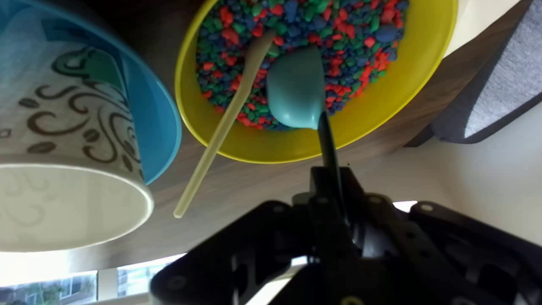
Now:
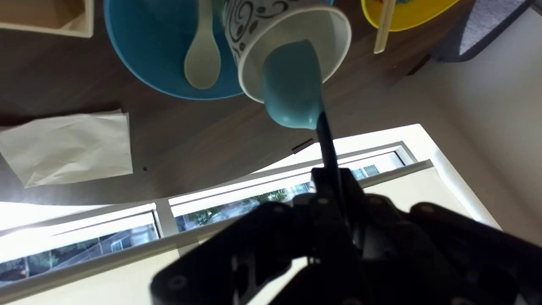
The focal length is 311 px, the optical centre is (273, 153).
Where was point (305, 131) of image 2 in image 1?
hidden
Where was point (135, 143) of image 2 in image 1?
hidden
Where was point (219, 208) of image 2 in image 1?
hidden
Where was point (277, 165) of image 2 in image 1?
hidden
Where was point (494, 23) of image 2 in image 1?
[503, 111]
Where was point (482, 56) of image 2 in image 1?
[490, 141]
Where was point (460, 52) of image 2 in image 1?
[466, 135]
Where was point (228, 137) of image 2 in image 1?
hidden
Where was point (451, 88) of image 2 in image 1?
[455, 168]
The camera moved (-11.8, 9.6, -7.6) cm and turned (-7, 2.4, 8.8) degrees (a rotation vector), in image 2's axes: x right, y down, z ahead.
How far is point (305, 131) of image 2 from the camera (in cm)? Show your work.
Same point in image 1: hidden, so can't triangulate
Estimated depth ≈ 60.3 cm
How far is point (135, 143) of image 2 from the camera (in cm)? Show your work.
Same point in image 1: hidden, so can't triangulate
Estimated depth ≈ 41.6 cm
